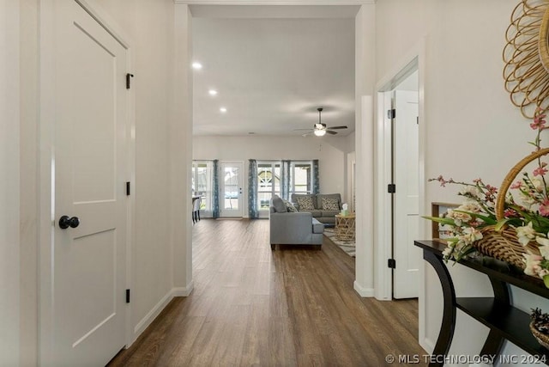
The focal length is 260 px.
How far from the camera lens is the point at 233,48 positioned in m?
3.56

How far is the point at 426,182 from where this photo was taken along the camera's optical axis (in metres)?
1.78

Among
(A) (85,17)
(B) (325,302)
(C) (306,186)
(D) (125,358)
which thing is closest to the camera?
(A) (85,17)

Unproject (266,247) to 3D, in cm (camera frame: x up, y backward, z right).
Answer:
(-120, -494, -15)

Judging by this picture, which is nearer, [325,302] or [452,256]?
[452,256]

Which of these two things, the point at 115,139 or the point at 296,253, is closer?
the point at 115,139

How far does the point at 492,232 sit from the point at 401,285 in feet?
6.28

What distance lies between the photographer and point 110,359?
5.41 feet

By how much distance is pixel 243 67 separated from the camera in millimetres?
4102

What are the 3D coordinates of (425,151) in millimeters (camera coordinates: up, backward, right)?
(214, -1783, 1016)

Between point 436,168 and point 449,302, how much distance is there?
0.82 meters

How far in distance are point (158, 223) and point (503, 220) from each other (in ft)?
7.58

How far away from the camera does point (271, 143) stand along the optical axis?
31.1 feet

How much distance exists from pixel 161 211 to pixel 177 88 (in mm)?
1217

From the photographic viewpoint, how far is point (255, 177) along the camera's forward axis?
939cm

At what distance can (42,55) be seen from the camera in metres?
1.16

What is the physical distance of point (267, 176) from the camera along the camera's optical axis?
9.61 metres

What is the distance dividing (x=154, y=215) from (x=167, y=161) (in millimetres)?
572

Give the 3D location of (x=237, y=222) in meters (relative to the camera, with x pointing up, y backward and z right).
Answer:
(-1.26, -8.63, -1.22)

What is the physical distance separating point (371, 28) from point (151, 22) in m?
2.06

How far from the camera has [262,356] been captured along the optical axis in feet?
5.62

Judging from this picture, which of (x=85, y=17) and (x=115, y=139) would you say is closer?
(x=85, y=17)

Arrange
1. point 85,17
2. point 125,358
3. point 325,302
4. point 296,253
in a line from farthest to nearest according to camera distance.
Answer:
point 296,253 → point 325,302 → point 125,358 → point 85,17
